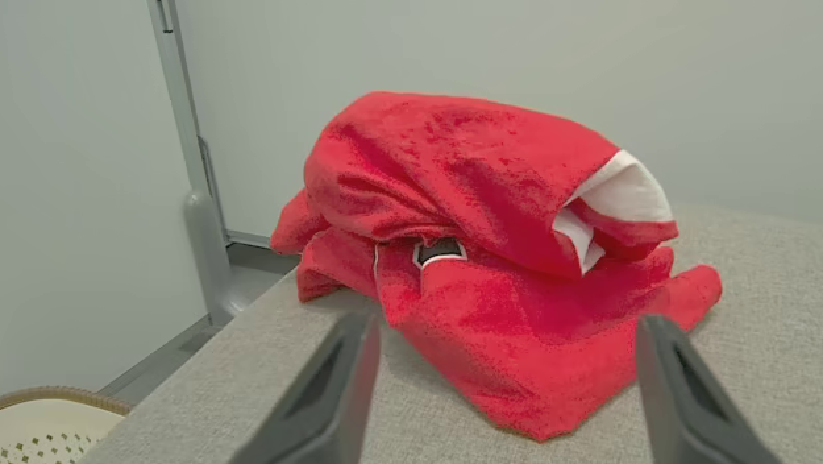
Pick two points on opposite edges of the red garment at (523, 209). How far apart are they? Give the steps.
Physical size ~ 12.3 cm
Endpoints: (428, 360), (577, 125)
Size in pixels = sqrt((577 - 428)**2 + (360 - 125)**2) = 278 px
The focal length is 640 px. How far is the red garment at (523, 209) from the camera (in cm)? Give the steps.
Distance = focal length * physical size / size in pixels = 640 * 12.3 / 278 = 28.3 cm
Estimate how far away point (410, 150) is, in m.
0.30
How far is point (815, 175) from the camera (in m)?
0.73
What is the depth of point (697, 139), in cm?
74.8
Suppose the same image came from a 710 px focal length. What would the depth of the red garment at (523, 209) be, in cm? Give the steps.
Distance = focal length * physical size / size in pixels = 710 * 12.3 / 278 = 31.4 cm
